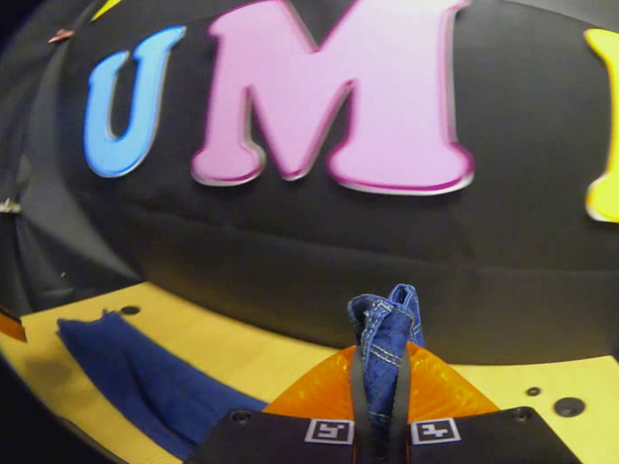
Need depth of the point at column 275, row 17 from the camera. 24.2cm or so.
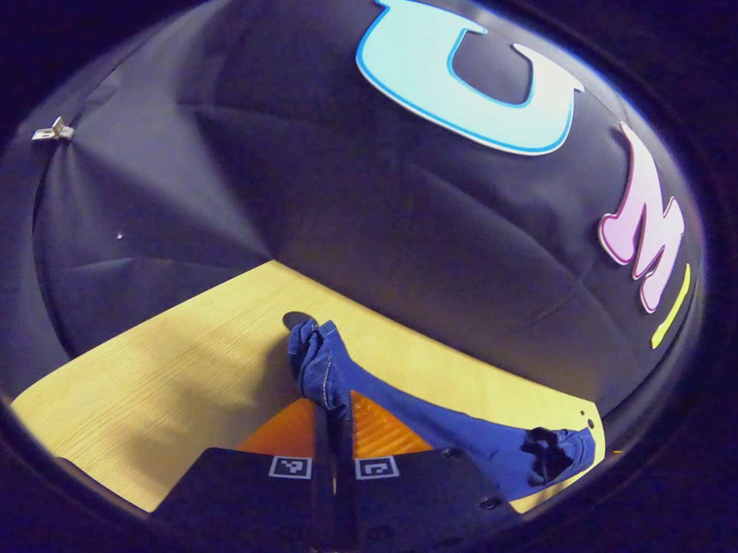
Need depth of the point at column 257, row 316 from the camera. 30.0cm or so.
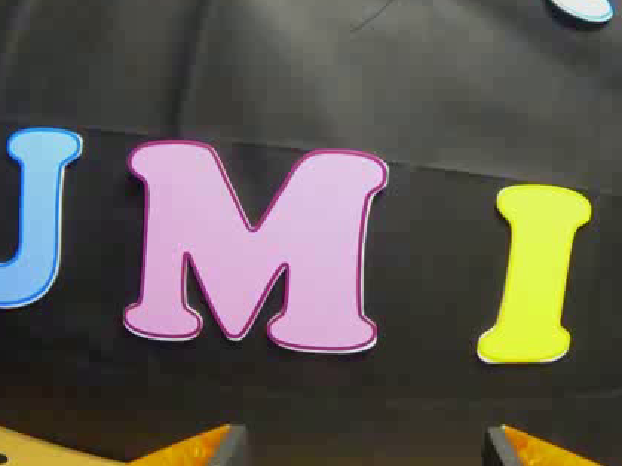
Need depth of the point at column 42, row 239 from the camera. 64.1cm or so.
